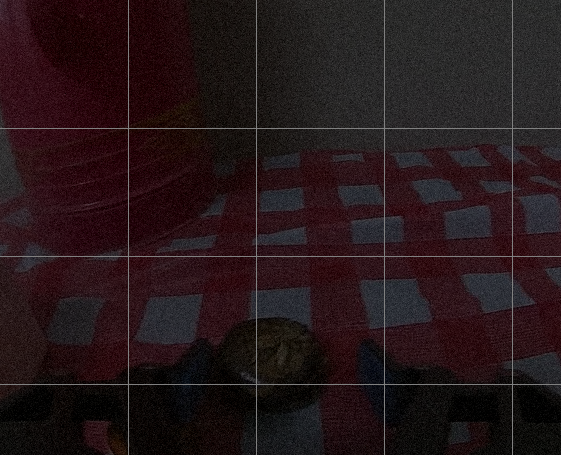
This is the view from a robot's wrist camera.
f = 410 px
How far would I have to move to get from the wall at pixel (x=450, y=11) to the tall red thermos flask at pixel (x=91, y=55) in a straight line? 30.5 centimetres.
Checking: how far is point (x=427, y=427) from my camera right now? 7.0 centimetres.
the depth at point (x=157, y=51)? 22.1 centimetres.
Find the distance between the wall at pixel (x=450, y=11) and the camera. 31.4 centimetres.
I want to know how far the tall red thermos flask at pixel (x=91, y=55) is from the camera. 19.0 centimetres.
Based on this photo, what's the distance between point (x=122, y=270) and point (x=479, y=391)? 19.9 centimetres.
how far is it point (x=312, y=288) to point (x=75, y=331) 12.6 centimetres.
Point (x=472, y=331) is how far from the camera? 16.9 centimetres.
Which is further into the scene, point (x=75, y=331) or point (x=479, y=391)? Point (x=75, y=331).
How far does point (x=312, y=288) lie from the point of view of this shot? 20.4 centimetres.
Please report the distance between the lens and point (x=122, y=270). 22.5 centimetres.
